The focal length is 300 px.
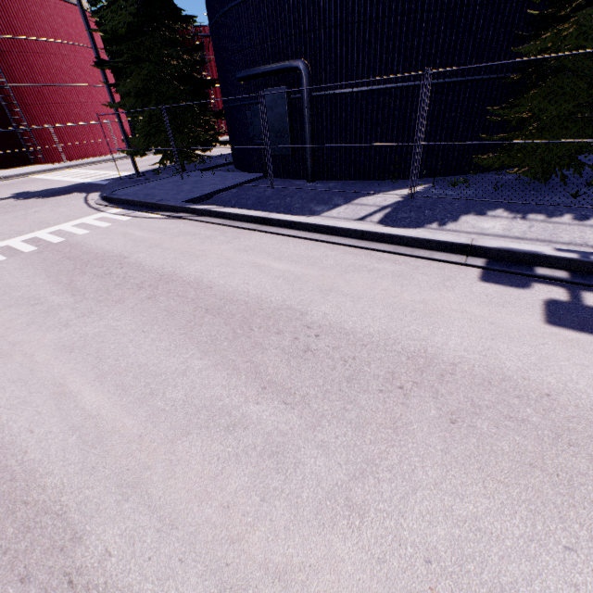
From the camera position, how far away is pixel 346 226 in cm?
689

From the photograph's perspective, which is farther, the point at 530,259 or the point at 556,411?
the point at 530,259

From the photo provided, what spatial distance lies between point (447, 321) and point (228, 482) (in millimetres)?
3402

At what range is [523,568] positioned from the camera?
1.96m

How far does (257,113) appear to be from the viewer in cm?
1215

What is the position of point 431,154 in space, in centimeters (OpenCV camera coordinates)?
(486, -513, 1070)

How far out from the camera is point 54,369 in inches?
156

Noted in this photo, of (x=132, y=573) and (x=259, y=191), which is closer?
(x=132, y=573)

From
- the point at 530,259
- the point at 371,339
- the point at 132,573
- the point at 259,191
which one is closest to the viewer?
the point at 132,573

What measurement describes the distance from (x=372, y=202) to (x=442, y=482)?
812 cm

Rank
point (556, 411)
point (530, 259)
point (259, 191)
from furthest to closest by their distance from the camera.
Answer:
point (259, 191)
point (530, 259)
point (556, 411)

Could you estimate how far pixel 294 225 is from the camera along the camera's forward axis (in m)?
7.65

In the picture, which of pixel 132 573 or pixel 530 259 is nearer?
pixel 132 573

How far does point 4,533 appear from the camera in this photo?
93.3 inches

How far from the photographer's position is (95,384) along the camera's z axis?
3.66 meters

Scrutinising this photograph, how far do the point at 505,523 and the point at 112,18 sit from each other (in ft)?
66.3

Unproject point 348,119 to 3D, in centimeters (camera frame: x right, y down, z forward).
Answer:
(188, -634, 1066)

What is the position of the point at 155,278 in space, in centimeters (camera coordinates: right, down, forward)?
(-287, -37, 603)

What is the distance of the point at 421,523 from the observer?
2.21 meters

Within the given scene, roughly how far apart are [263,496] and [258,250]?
17.0 ft

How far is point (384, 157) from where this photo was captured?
36.0ft

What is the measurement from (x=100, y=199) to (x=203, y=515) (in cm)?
1408

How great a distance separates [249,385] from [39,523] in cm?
203
